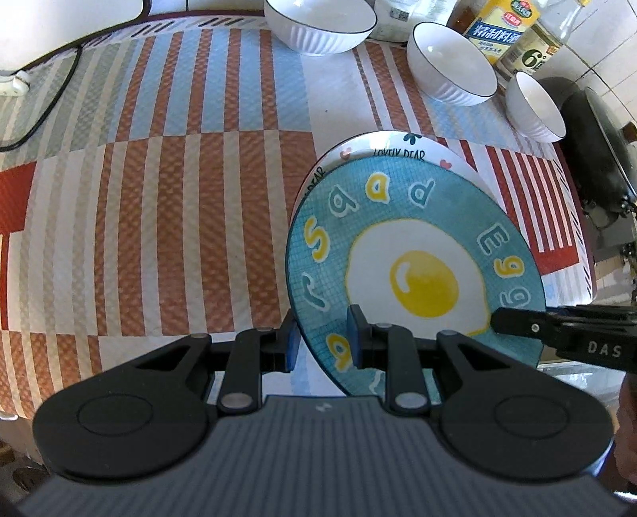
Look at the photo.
sensor-to-bottle near (534, 52) distance ... 29 centimeters
distance camera to the round blue fried-egg plate near (414, 275) ... 20 centimeters
the spot at (534, 92) distance to camera ... 33 centimeters
z offset the spot at (398, 39) from the spot at (234, 293) ... 11 centimeters
the spot at (363, 45) z distance from camera ... 30 centimeters
